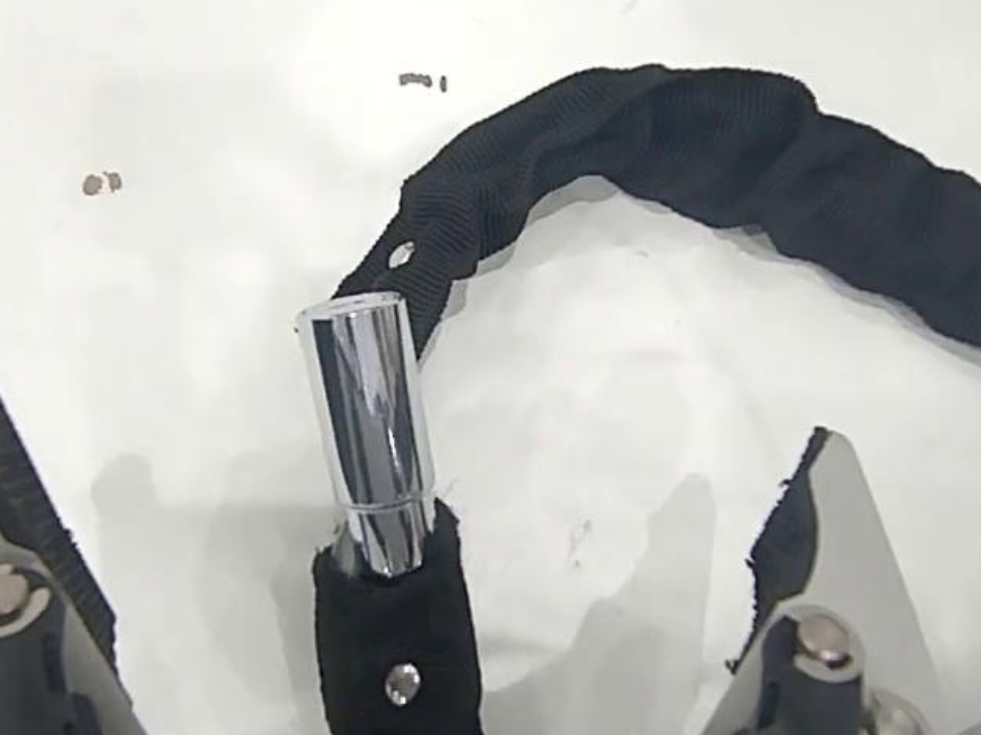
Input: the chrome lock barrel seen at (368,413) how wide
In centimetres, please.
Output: 1.6
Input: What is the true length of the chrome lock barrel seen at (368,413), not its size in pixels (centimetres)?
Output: 4.3
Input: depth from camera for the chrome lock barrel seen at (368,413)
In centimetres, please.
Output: 11.6
